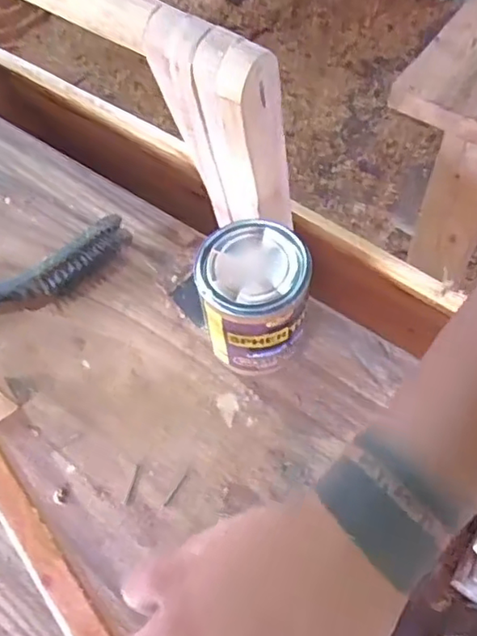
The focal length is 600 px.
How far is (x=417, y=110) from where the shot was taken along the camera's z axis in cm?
82.3

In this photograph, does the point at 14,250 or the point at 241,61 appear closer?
the point at 241,61

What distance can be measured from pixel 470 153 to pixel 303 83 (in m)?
1.276

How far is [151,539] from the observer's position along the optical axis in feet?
1.811

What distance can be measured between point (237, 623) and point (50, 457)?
380 millimetres

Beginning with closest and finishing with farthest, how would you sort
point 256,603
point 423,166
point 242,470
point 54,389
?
1. point 256,603
2. point 242,470
3. point 54,389
4. point 423,166

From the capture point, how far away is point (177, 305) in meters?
0.670

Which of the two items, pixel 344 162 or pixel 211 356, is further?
pixel 344 162

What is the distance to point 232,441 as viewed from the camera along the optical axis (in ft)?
1.935

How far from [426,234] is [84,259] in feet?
2.135

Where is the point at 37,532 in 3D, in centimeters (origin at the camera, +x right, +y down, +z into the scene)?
(-13.2, 14.2, 40.8)

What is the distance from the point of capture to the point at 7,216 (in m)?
0.765

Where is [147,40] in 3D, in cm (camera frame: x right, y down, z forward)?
(-7.4, -22.7, 48.5)

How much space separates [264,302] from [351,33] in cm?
195.9

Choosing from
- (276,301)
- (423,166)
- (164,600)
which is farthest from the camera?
(423,166)

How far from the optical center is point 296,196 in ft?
5.568

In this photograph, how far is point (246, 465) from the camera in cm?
57.8

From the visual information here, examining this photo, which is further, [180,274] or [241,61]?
[180,274]

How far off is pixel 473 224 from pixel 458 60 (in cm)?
29.2

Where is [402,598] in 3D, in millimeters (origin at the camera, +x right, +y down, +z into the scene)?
(68, 116, 252)

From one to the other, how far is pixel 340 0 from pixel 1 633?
89.97 inches

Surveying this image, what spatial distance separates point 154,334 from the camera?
0.661 meters

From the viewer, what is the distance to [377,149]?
71.11 inches
